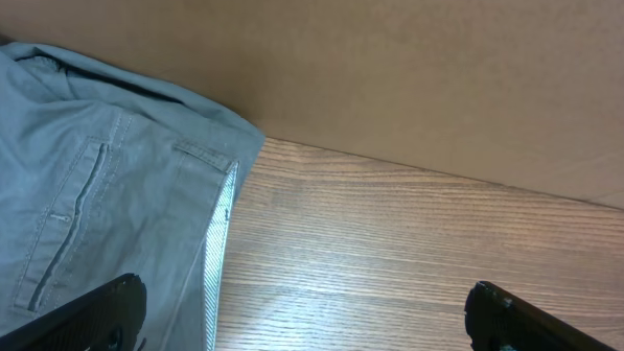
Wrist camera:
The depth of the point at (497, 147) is 36.2cm.
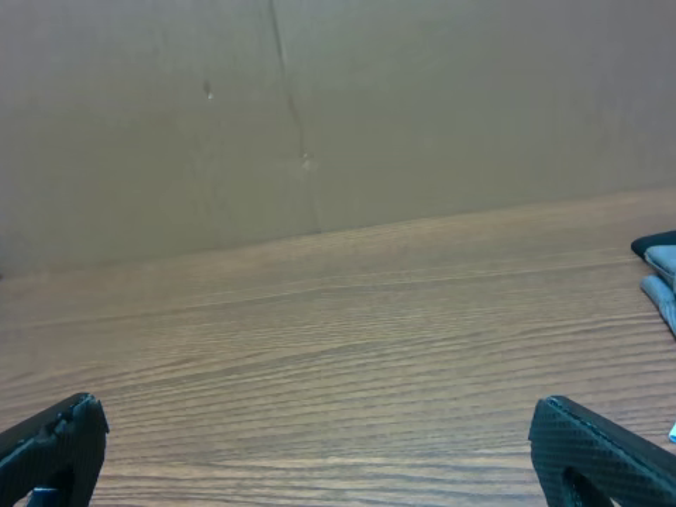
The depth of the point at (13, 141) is 60.5cm.
